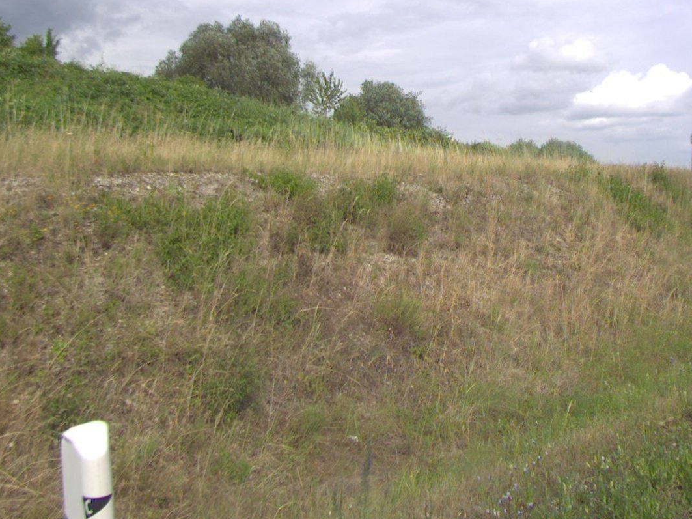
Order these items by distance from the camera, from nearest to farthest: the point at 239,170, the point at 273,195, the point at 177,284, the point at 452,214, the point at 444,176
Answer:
the point at 177,284
the point at 273,195
the point at 239,170
the point at 452,214
the point at 444,176

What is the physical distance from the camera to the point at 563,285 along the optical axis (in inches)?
362

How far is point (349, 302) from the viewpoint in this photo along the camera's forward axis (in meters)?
6.97

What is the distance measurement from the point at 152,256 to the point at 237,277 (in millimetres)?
826

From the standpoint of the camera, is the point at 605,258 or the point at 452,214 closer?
the point at 452,214

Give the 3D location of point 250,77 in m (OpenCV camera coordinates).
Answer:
(-9.45, -17.39, 63.45)

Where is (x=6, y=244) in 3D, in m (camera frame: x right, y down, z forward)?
(-2.98, -0.13, 5.84)

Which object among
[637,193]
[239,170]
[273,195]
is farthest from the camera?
[637,193]

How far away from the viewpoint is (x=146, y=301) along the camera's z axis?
19.1 feet

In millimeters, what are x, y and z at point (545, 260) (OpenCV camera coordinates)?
(3075, 13, 9845)

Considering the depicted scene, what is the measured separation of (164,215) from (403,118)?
70.5 meters

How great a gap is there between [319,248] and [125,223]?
86.0 inches

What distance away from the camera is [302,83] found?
70465 millimetres

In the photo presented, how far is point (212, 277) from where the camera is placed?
640cm

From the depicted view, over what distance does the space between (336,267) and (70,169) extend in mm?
3118

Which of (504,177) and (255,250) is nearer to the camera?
(255,250)

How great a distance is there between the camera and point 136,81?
2322cm

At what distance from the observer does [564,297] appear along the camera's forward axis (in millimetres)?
8996

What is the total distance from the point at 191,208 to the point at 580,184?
411 inches

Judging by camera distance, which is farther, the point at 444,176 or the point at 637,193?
the point at 637,193

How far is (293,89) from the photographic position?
6812 cm

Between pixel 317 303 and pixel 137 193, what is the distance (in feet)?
7.32

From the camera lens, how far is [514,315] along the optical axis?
7814mm
